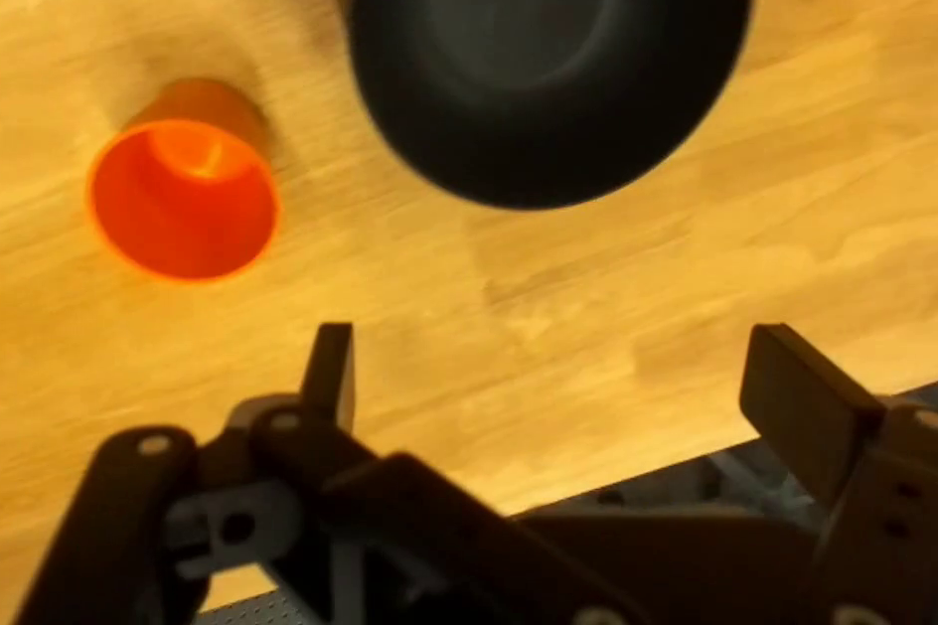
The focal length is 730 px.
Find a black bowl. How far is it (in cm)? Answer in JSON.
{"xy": [548, 20], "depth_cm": 35.6}
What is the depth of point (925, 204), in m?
0.448
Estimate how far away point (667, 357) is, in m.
0.493
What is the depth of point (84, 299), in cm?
41.5
